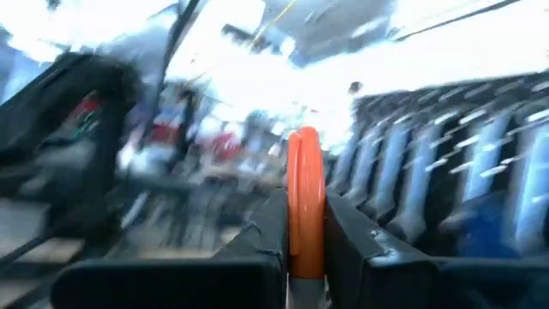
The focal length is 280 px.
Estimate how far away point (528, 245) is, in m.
0.20
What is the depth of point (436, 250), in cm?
26.1
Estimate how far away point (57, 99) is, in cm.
33.4
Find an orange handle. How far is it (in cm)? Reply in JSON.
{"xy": [307, 261], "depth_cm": 8.4}
